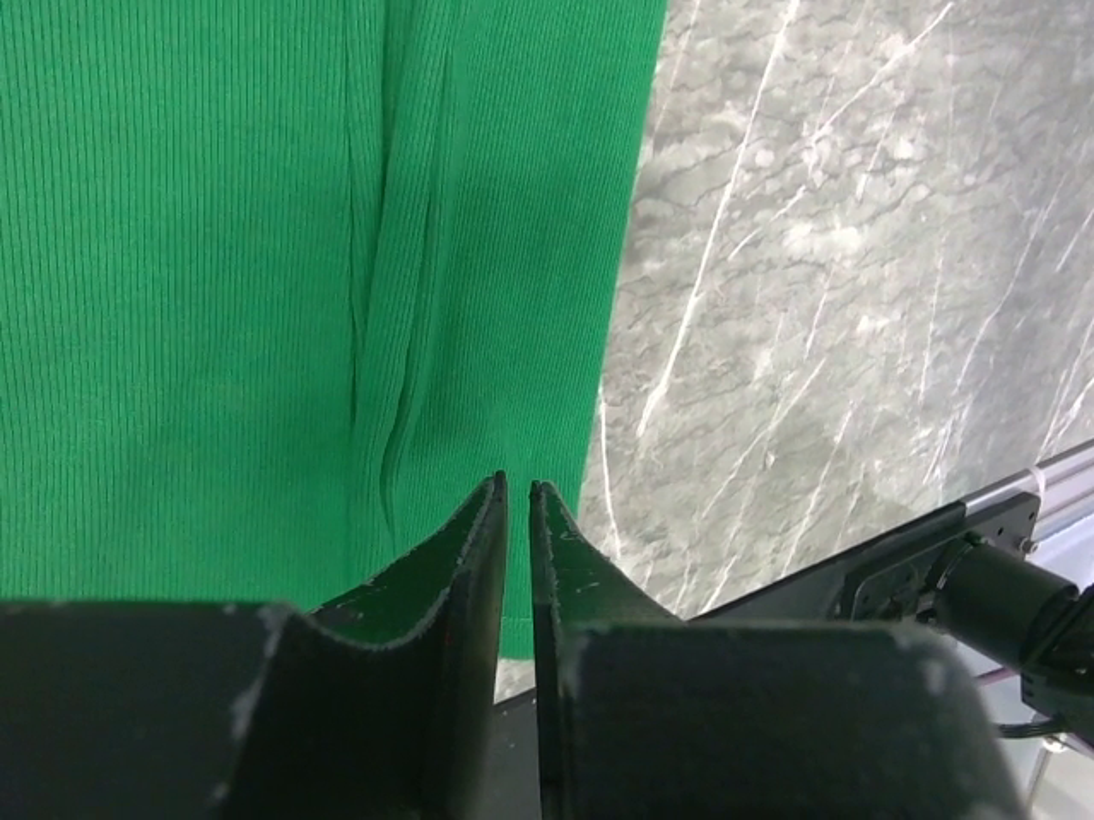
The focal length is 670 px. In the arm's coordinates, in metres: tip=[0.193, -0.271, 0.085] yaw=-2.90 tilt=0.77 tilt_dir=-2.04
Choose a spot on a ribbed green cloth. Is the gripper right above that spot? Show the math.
Ribbed green cloth: pixel (258, 257)
Spot straight below the gripper: (412, 415)
Gap right in the image: about -0.037 m
Gap up in the image: about 0.048 m
Image right, in the arm's axes = (cos(yaw), sin(yaw)) = (cos(-2.90), sin(-2.90)) = (-0.971, -0.239)
Image up, in the arm's axes = (-sin(yaw), cos(yaw)) = (0.239, -0.971)
Move = gap right * image right + gap up * image up = -0.037 * (-0.971, -0.239) + 0.048 * (0.239, -0.971) = (0.047, -0.038) m
Target = tip + move = (0.193, -0.271) + (0.047, -0.038) = (0.240, -0.309) m
Distance to move = sqrt(0.047^2 + (-0.038)^2) = 0.060 m
Lined up (within 0.02 m)? 0.060 >= 0.02, so no
